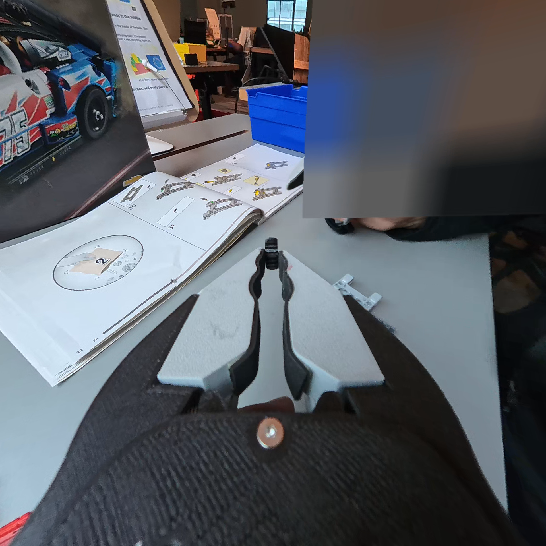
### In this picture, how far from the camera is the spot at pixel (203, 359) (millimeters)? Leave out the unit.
70

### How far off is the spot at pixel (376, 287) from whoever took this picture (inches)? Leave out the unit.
9.7

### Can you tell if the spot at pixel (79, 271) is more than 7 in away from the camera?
Yep.

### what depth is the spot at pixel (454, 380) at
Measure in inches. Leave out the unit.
7.1

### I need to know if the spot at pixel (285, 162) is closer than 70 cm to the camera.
Yep.

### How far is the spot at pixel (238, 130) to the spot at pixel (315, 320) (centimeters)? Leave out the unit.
71.5

